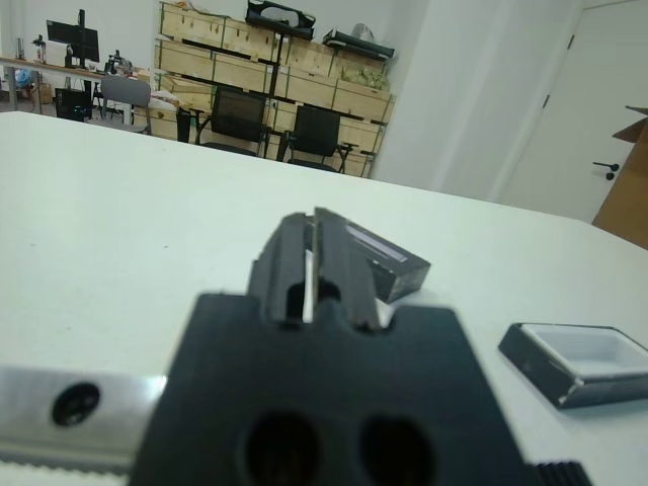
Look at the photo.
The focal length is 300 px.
**Say how much deeper pixel (600, 277) sits than pixel (579, 358). (in meters) A rough figure will do. Digits only.**
0.20

**How far does the lid at (390, 264) lie from the point of view of this shot? (in meters) A rough figure will do. Digits only.**
0.23

**Now determine: pixel (136, 183) or pixel (68, 348), which is farther from the camera?**
pixel (136, 183)

**whether pixel (466, 162) is farther from the viewer than pixel (78, 314)**
Yes.

**How much distance separates the camera from pixel (261, 20)? (in meters) A rough figure will do. Digits only.**
2.56

**If you measured straight from pixel (261, 20) to the lid at (390, 264) with a ruler, what would you get? (in meters) A rough figure will do. Digits only.**
3.07

